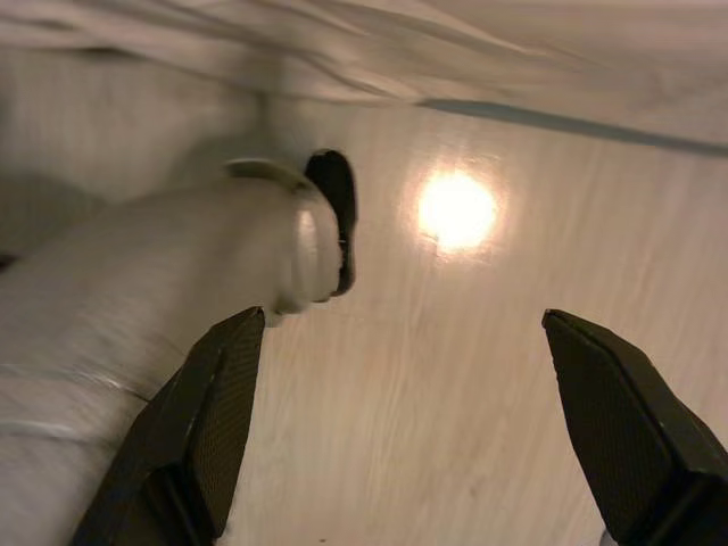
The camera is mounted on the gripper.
estimated 3D distance, the spot at <593, 149> to the floor at pixel <454, 374> = 35.5 centimeters
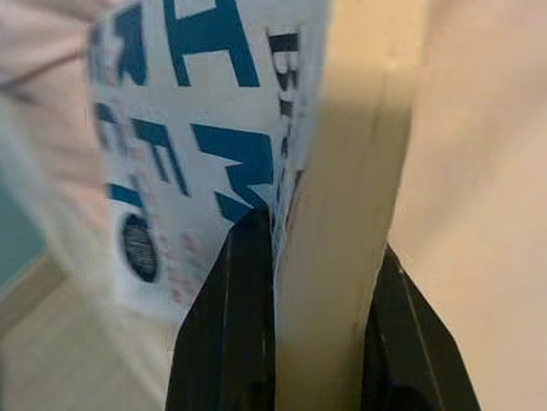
estimated 3D distance, the spot at <443, 391> to the spot at <377, 132> = 3.3 centimeters
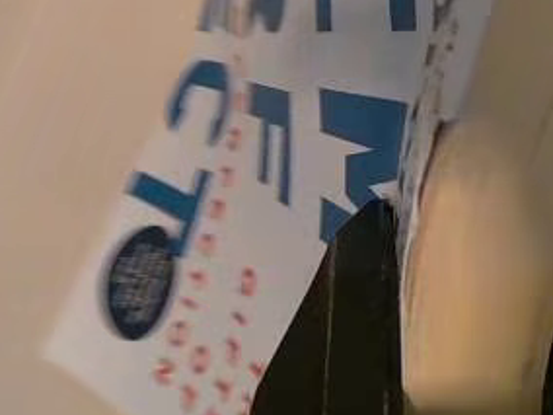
estimated 3D distance, the spot at <368, 129> to the book at pixel <384, 41> = 1.4 centimeters
